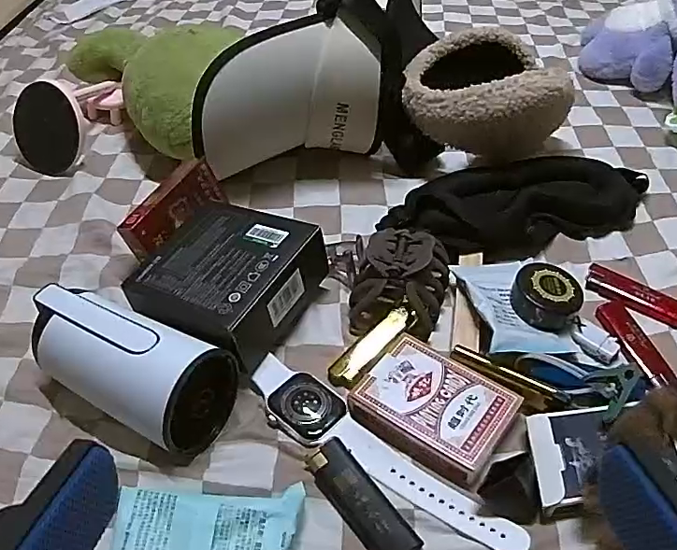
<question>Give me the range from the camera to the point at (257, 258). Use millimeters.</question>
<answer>361 millimeters or so.</answer>
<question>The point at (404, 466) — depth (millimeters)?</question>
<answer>Its depth is about 313 millimeters.</answer>
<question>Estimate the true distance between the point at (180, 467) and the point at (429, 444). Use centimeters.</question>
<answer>Close to 14.1 centimeters.</answer>
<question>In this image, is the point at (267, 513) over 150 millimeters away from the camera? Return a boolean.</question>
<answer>True</answer>
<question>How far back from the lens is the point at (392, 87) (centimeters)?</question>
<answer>Its depth is about 45.9 centimeters.</answer>
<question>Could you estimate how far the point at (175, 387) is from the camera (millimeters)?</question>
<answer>Estimated at 287 millimeters.</answer>
